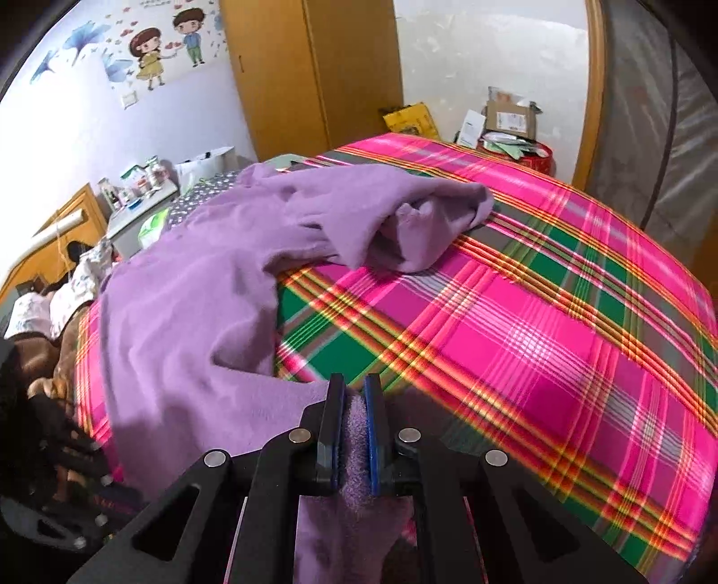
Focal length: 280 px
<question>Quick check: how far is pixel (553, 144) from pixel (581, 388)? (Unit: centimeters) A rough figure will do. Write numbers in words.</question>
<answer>one hundred twenty centimetres</answer>
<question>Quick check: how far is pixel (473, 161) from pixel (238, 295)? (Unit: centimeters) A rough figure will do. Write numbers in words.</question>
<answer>forty-three centimetres</answer>
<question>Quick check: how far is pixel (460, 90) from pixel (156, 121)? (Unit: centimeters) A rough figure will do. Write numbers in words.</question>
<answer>one hundred sixty-four centimetres</answer>
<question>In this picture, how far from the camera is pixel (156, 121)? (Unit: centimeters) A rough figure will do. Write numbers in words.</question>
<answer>ninety-eight centimetres</answer>
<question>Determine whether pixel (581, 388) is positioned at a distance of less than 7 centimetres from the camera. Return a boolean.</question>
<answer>false</answer>
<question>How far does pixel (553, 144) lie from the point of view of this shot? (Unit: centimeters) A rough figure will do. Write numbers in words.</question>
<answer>eighty centimetres</answer>
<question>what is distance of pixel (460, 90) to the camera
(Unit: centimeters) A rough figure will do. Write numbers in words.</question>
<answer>ninety-four centimetres</answer>
